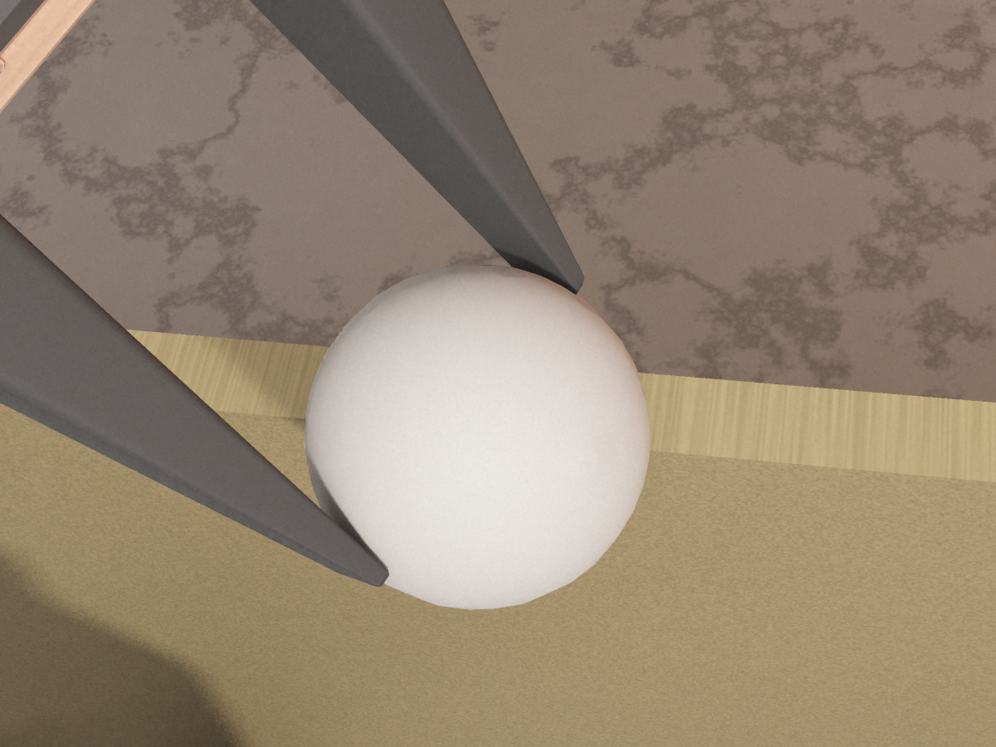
the spot at pixel (166, 530) camera range: 44.3 cm
Distance (the spot at pixel (166, 530), the ball seen at (478, 435)): 17.5 cm
depth to the ball seen at (478, 435): 29.2 cm
the spot at pixel (487, 627) z distance from camera: 46.1 cm
3D dist the spot at pixel (856, 291) to the spot at pixel (46, 70): 90.6 cm
the spot at pixel (783, 583)–the spot at pixel (366, 290) distance: 123.7 cm
